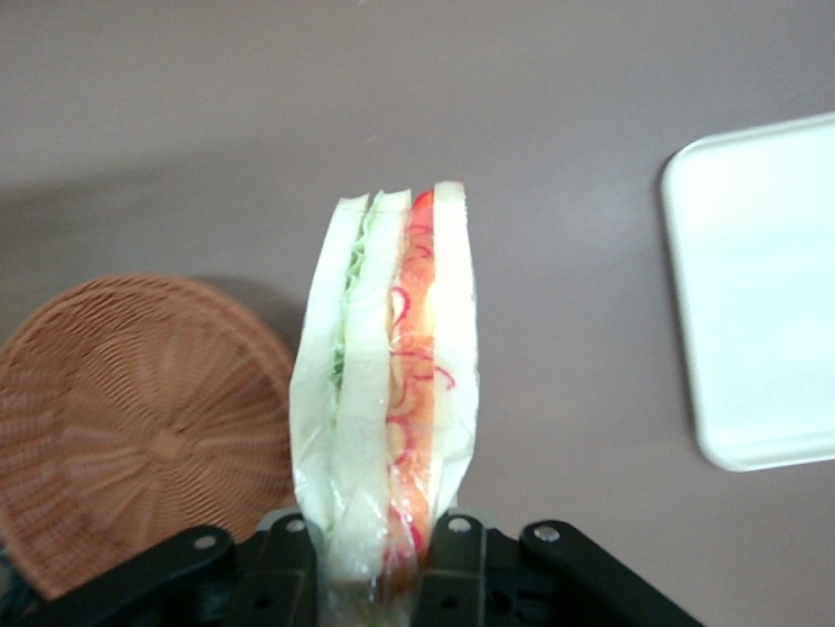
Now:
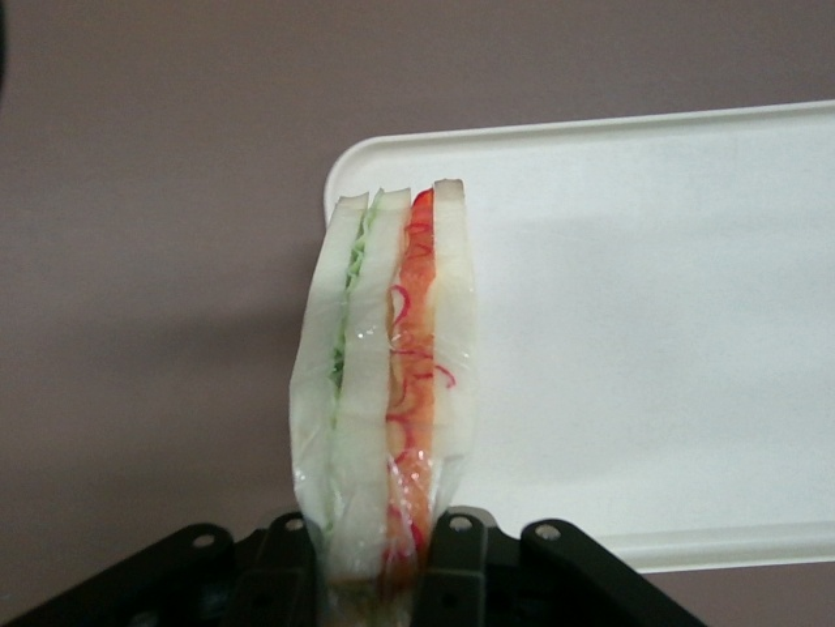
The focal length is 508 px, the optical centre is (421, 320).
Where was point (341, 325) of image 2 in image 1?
moved
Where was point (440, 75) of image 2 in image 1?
[737, 86]
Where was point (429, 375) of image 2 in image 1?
moved
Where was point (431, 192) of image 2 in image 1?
moved
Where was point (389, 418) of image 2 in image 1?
moved
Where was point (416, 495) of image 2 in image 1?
moved
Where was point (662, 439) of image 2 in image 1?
out of view
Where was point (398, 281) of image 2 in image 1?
moved
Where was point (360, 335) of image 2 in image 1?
moved
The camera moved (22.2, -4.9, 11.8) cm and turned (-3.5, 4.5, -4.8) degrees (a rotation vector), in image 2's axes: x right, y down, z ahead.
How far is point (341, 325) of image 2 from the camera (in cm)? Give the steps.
Match in image 1: it moved, so can't triangulate
Estimated depth: about 13.8 cm
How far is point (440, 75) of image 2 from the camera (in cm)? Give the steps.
Match in image 1: (737, 86)
Lens distortion: small
With the camera's turn undone = (737, 86) rotated by (3.5, -4.5, 4.8) degrees = (711, 85)
Parallax in x = 711 - 440 = 271 px
Pixels from centre = 711 - 421 = 290 px
Depth = (focal length * move right - pixels from centre * move ahead) / parallax = (508 * 22.2 - 290 * 11.8) / 271 = (11277.6 - 3422) / 271 = 7855.6 / 271 = 29.0 cm
